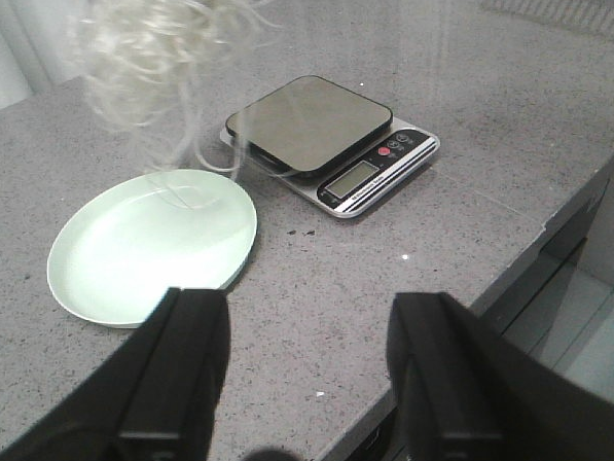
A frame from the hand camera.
Not the pixel distance, the real one: how far is the surface at (47, 19) from the surface at (6, 8)?
(A) 16.1 cm (B) 7.3 cm (C) 10.9 cm (D) 5.0 cm

D

Is the surface at (47, 19) at less than 110 cm from the camera?
(A) Yes (B) No

A

The surface at (461, 70): how much farther than the surface at (215, 355)?
(A) 108.4 cm (B) 449.9 cm (C) 220.8 cm (D) 53.2 cm

D

Give me the range from the camera to the surface at (80, 393).
(A) 8.0 cm (B) 15.6 cm

A

how far apart the surface at (461, 70) and the surface at (245, 203)
(A) 17.6 cm (B) 34.8 cm

B

Compute the depth of the surface at (245, 203) in camera coordinates.
(A) 101.4 cm (B) 46.9 cm (C) 10.1 cm (D) 21.7 cm

B

For the log: distance between the surface at (215, 355) and the surface at (363, 229)?
(A) 77.2 cm (B) 36.4 cm (C) 17.2 cm (D) 8.1 cm

B

Is the camera closer to the surface at (363, 229) than to the surface at (6, 8)?
(A) No (B) Yes

B

